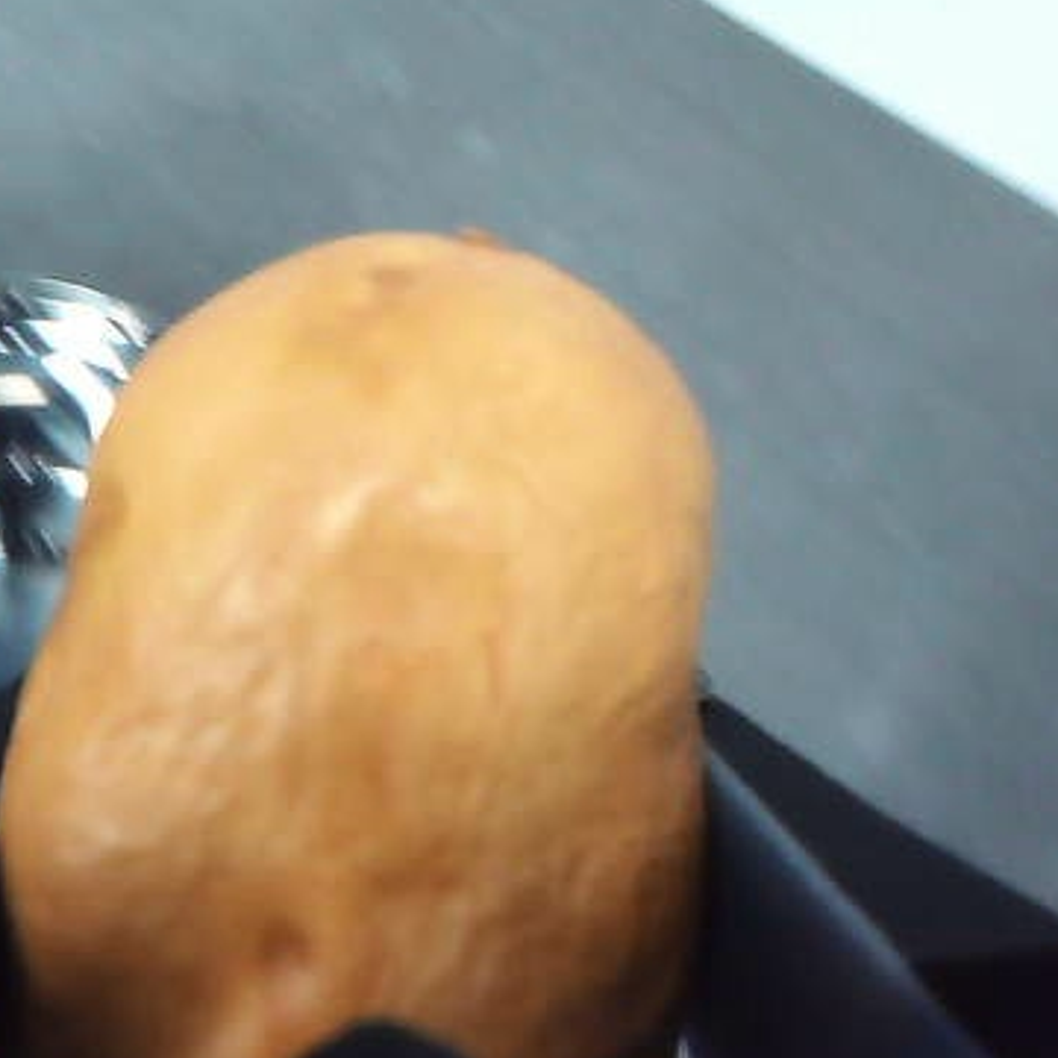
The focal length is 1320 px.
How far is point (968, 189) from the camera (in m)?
0.733
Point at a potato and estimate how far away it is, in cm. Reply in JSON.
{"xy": [362, 697], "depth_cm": 8.2}
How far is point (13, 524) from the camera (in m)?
0.513
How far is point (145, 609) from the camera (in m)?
0.087
